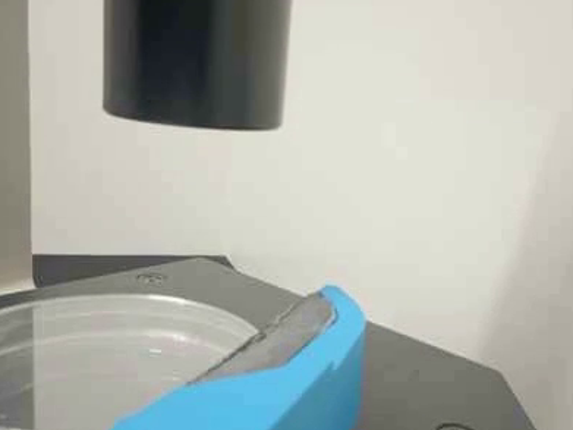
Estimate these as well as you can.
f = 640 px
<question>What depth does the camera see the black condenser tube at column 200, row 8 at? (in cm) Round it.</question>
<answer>Roughly 14 cm</answer>
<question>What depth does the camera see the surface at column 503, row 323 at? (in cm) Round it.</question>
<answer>Roughly 35 cm</answer>
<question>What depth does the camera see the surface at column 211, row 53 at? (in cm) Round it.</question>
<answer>Roughly 14 cm</answer>
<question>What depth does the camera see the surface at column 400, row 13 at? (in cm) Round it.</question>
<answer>Roughly 42 cm</answer>
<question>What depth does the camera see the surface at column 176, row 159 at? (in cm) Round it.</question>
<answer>Roughly 73 cm</answer>
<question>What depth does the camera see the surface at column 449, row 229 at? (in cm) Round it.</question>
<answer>Roughly 39 cm</answer>
